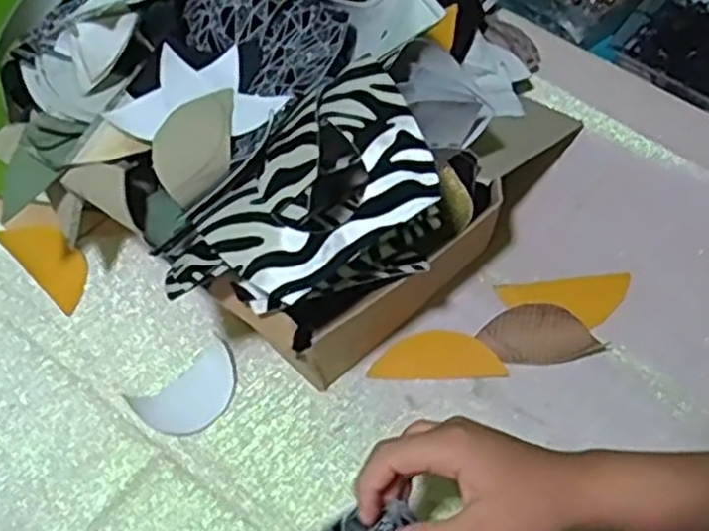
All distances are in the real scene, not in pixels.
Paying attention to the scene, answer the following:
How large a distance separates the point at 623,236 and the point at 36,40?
1.614ft

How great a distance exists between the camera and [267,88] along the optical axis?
1.847 feet

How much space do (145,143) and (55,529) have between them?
0.932 ft

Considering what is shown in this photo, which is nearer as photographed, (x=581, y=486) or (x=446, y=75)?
(x=581, y=486)

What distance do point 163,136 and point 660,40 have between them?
0.55 meters

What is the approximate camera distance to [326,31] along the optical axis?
564 mm

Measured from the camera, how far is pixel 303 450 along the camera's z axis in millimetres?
583

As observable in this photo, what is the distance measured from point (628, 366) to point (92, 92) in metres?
0.45

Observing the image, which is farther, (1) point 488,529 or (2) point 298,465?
(2) point 298,465

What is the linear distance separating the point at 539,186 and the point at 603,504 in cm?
31.8

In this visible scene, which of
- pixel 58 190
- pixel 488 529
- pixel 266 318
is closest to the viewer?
pixel 488 529

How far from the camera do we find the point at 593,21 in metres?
0.87

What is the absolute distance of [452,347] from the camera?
61.1 cm

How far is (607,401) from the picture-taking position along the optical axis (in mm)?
584

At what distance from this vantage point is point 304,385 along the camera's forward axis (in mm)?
606

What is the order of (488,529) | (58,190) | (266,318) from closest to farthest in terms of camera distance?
(488,529), (266,318), (58,190)

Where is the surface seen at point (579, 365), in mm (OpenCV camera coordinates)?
(173, 76, 596)

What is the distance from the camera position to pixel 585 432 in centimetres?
57.7

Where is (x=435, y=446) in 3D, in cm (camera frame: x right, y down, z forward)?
(4.2, 9.3, 39.9)

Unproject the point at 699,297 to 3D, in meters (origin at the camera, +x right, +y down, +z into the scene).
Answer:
(0.278, 0.026, 0.624)

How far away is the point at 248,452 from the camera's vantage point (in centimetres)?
58.7

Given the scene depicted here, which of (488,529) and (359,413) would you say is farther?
(359,413)

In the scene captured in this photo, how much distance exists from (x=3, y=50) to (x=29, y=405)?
274 millimetres
